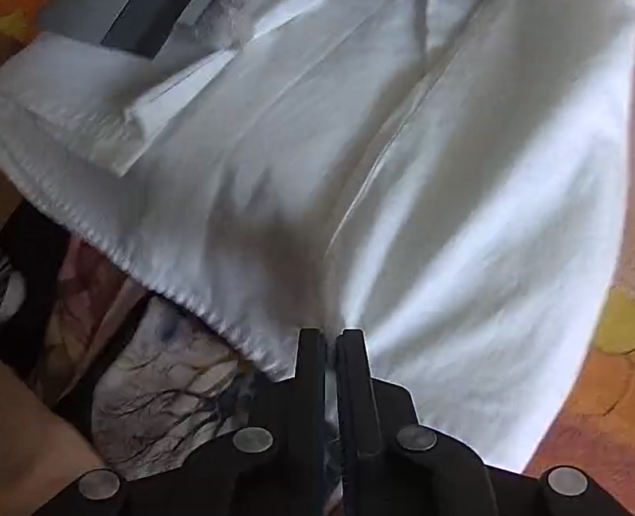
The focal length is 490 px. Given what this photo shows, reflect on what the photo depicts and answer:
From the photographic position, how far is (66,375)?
45.9cm

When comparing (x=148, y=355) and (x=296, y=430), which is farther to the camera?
(x=148, y=355)

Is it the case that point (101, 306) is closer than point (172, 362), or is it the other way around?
point (172, 362)

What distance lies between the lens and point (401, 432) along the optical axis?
0.280 feet

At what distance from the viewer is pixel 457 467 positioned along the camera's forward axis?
7.5 centimetres

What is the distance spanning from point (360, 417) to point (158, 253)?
111 mm

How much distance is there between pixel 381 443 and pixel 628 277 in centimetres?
11.2

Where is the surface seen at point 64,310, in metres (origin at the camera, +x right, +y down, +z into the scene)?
(-0.280, 0.064, 0.495)

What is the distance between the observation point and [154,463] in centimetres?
38.9

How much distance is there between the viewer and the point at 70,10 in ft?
0.374

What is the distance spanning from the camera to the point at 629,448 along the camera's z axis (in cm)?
12.4

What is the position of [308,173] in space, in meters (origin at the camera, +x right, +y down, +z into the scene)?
(-0.003, -0.029, 0.166)

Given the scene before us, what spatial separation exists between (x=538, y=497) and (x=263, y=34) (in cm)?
19.0

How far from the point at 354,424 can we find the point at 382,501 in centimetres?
1.9

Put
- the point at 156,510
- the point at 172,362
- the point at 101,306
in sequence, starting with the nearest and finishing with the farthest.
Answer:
the point at 156,510, the point at 172,362, the point at 101,306

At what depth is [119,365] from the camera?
45.4 cm

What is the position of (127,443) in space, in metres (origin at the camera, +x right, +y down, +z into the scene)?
(-0.171, 0.171, 0.401)

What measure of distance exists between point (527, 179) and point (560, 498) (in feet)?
0.369

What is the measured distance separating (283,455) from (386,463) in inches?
0.72

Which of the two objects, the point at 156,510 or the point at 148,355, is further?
the point at 148,355

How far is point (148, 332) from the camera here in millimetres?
468

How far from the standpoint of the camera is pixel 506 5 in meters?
0.195

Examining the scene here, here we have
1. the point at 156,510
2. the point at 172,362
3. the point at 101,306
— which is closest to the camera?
the point at 156,510
